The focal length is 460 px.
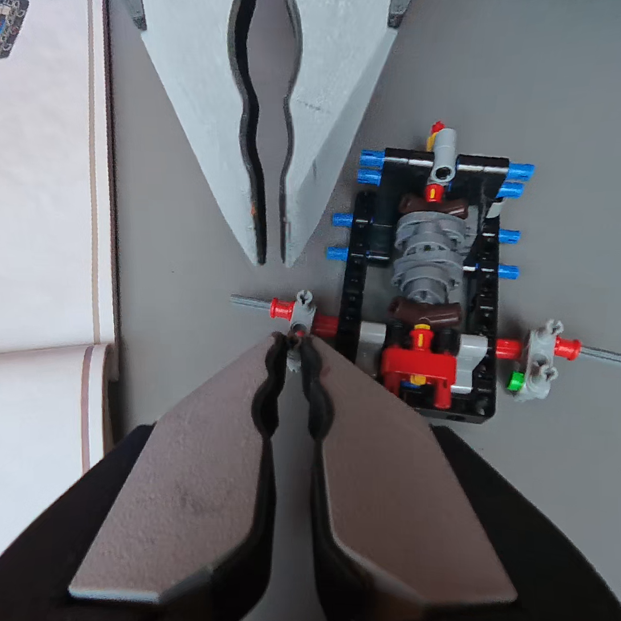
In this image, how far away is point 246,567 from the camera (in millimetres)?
64

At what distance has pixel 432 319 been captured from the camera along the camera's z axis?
14.9 cm

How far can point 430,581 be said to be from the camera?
0.200 feet

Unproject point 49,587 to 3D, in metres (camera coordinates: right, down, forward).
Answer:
(-0.037, 0.040, 0.058)

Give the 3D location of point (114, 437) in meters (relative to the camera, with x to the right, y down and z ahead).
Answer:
(-0.068, 0.045, 0.152)

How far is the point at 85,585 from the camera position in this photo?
0.06 meters

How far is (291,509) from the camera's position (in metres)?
0.14

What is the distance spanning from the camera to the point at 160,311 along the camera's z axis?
0.17 metres

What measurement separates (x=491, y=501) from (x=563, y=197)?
6.84 inches

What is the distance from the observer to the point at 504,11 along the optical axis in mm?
261

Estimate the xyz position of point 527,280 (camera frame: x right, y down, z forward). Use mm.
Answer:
(86, -9, 190)

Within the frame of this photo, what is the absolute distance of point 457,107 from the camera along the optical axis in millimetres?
230

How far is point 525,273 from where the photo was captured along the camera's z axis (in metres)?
0.19
